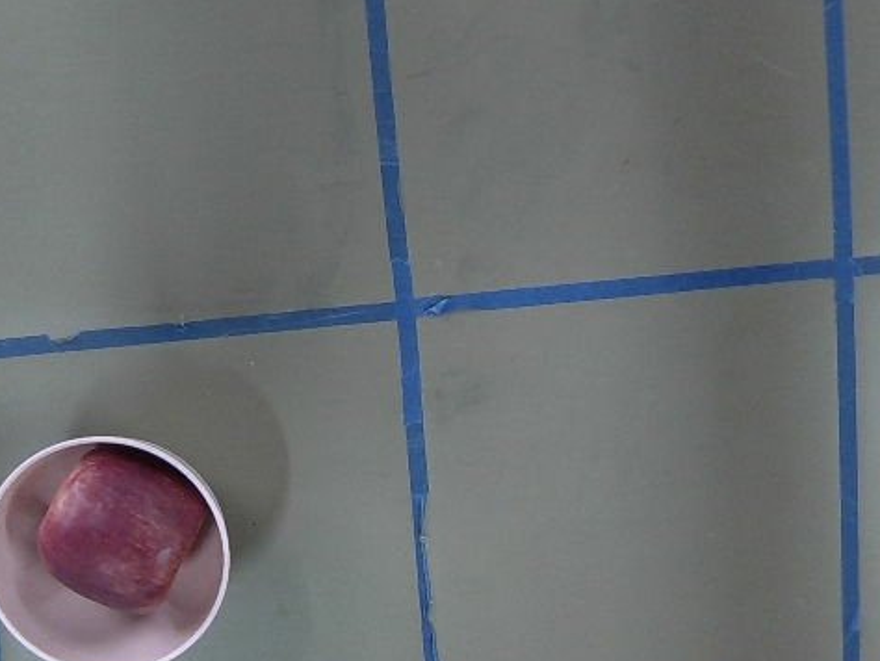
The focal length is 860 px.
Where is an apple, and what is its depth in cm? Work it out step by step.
Location: (123, 520)
Opposite edges: (81, 595), (159, 459)
Apparent size = √((159 − 81)² + (595 − 459)²) = 157 px
Physical size ≈ 7.6 cm
Distance from the camera = focal length × physical size / apparent size = 860 × 7.6 / 157 = 41.6 cm
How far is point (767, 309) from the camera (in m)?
0.466
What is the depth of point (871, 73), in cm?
45.0
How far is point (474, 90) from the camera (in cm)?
44.7
